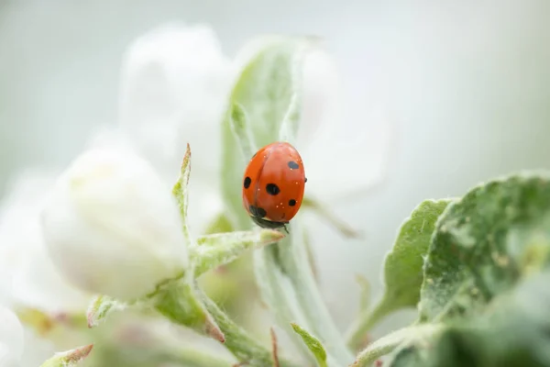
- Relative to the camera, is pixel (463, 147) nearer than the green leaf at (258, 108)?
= no
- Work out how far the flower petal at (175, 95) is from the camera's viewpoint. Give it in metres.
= 0.108
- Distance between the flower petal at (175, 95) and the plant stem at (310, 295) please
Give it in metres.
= 0.031
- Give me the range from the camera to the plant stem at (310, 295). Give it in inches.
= 3.4
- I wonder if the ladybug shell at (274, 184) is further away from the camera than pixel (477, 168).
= no
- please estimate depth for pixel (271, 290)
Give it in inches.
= 3.4
